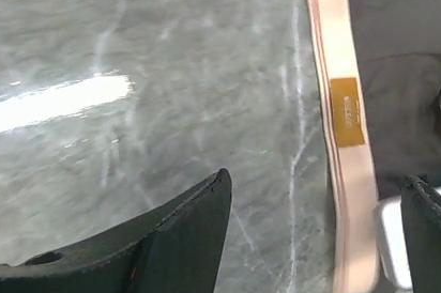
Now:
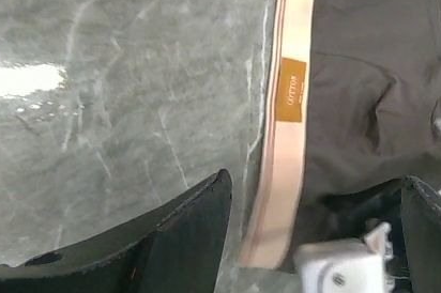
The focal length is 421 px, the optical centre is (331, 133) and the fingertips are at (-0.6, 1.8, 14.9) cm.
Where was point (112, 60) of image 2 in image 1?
[141, 87]
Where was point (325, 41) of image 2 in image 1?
[371, 46]
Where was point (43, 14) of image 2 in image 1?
[66, 50]
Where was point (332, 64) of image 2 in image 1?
[382, 69]
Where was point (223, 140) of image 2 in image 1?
[264, 156]
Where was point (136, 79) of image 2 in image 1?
[167, 104]
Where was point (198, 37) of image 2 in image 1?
[226, 50]
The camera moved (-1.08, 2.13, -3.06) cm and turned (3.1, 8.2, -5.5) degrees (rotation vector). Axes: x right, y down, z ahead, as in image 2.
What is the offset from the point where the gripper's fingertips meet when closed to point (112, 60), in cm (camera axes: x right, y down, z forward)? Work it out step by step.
Match in image 1: (141, 87)
Lens distortion: small
With the camera's turn undone = (141, 87) rotated by (-3.1, -8.2, 5.5) degrees = (69, 85)
Shift in x = 69 − 112 = -43 px
Pixels from centre = 69 − 331 = -262 px
Depth = (focal length × move right − pixels from centre × move ahead) ÷ shift = (421 × (-1.08) − (-262) × (-3.06)) ÷ (-43) = (-454.68 − 801.72) ÷ (-43) = -1256.4 ÷ (-43) = 29.2 cm
Right of the camera ≈ -15.3 cm
Down from the camera ≈ -5.1 cm
Offset = (right, down, depth) − fingertips = (-15.3, -5.1, 29.2) − (-0.6, 1.8, 14.9) = (-14.7, -6.9, 14.3) cm
Would the fingertips close on that exact spot? no
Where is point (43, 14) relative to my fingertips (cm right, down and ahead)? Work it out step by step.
Match in image 1: (66, 50)
Lens distortion: small
With the camera's turn undone = (66, 50) rotated by (-3.1, -8.2, 5.5) degrees = (-14, 35)
Shift in x = -14 − 43 = -57 px
Pixels from centre = -14 − 331 = -345 px
Depth = (focal length × move right − pixels from centre × move ahead) ÷ shift = (421 × (-1.08) − (-345) × (-3.06)) ÷ (-57) = (-454.68 − 1055.7) ÷ (-57) = -1510.38 ÷ (-57) = 26.5 cm
Right of the camera ≈ -18.5 cm
Down from the camera ≈ -7.6 cm
Offset = (right, down, depth) − fingertips = (-18.5, -7.6, 26.5) − (-0.6, 1.8, 14.9) = (-17.9, -9.4, 11.6) cm
Would the fingertips close on that exact spot? no
